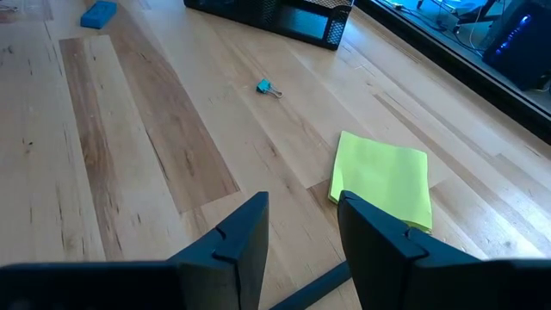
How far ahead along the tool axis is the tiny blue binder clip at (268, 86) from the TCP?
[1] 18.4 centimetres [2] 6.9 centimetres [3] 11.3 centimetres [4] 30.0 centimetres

1

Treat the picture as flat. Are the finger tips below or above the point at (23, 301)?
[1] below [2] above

2

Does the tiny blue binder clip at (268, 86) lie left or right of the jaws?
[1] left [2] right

1

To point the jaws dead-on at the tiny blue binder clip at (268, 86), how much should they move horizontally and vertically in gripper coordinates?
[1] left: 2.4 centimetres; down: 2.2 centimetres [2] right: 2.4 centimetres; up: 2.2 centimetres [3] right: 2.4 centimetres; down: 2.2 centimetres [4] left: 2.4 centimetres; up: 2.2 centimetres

4

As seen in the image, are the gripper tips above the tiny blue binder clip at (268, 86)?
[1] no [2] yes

1

